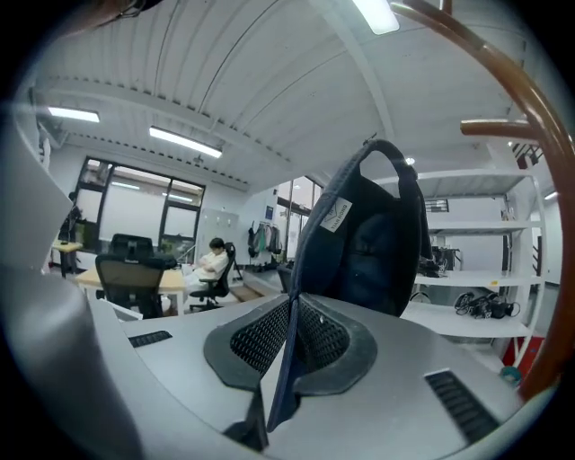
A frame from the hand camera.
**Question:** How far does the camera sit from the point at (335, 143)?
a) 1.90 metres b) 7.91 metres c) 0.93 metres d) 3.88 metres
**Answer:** a

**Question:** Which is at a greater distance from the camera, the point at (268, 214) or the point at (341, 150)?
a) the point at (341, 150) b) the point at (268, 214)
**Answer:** b

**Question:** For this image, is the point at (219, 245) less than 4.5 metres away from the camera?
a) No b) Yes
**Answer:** b

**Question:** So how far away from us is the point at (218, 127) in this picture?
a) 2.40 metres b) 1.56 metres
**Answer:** b

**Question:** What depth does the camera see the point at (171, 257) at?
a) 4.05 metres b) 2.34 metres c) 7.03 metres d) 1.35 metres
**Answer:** d

